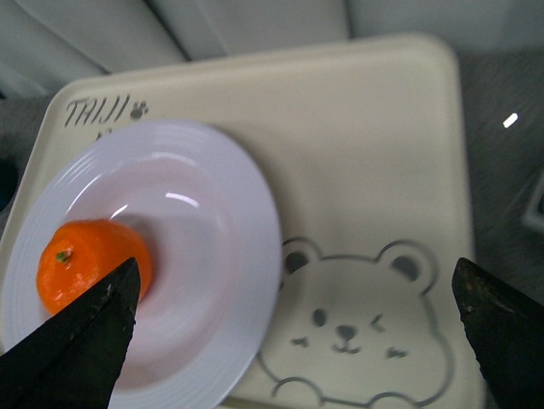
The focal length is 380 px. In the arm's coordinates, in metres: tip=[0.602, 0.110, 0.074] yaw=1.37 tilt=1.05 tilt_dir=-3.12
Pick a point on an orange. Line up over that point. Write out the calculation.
Orange: at (78, 259)
Spot straight below the gripper: (362, 333)
Error right in the picture ~ -0.165 m
Error up in the picture ~ 0.042 m
Picture right, in the arm's axes = (cos(yaw), sin(yaw)) = (cos(1.37), sin(1.37)) = (0.199, 0.980)
Picture up, in the arm's axes = (-sin(yaw), cos(yaw)) = (-0.980, 0.199)
Move = error right * picture right + error up * picture up = -0.165 * (0.199, 0.980) + 0.042 * (-0.980, 0.199) = (-0.074, -0.153) m
New position = tip + move = (0.602, 0.110) + (-0.074, -0.153) = (0.528, -0.043) m
Distance to move = sqrt((-0.074)**2 + (-0.153)**2) = 0.170 m
Lined up before the move (within 0.02 m)? 0.170 >= 0.02, so no
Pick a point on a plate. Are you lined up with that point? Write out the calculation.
Plate: at (228, 236)
Spot straight below the gripper: (362, 333)
Error right in the picture ~ -0.088 m
Error up in the picture ~ 0.069 m
Picture right, in the arm's axes = (cos(yaw), sin(yaw)) = (cos(1.37), sin(1.37)) = (0.199, 0.980)
Picture up, in the arm's axes = (-sin(yaw), cos(yaw)) = (-0.980, 0.199)
Move = error right * picture right + error up * picture up = -0.088 * (0.199, 0.980) + 0.069 * (-0.980, 0.199) = (-0.085, -0.073) m
New position = tip + move = (0.602, 0.110) + (-0.085, -0.073) = (0.517, 0.037) m
Distance to move = sqrt((-0.085)**2 + (-0.073)**2) = 0.112 m
Lined up (within 0.02 m)? 0.112 >= 0.02, so no
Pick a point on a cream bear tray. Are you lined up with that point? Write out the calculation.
Cream bear tray: at (372, 139)
Spot straight below the gripper: (362, 333)
Error right in the picture ~ 0.024 m
Error up in the picture ~ 0.129 m
Picture right, in the arm's axes = (cos(yaw), sin(yaw)) = (cos(1.37), sin(1.37)) = (0.199, 0.980)
Picture up, in the arm's axes = (-sin(yaw), cos(yaw)) = (-0.980, 0.199)
Move = error right * picture right + error up * picture up = 0.024 * (0.199, 0.980) + 0.129 * (-0.980, 0.199) = (-0.122, 0.049) m
New position = tip + move = (0.602, 0.110) + (-0.122, 0.049) = (0.480, 0.159) m
Distance to move = sqrt((-0.122)**2 + 0.049**2) = 0.131 m
Lined up (within 0.02 m)? 0.131 >= 0.02, so no
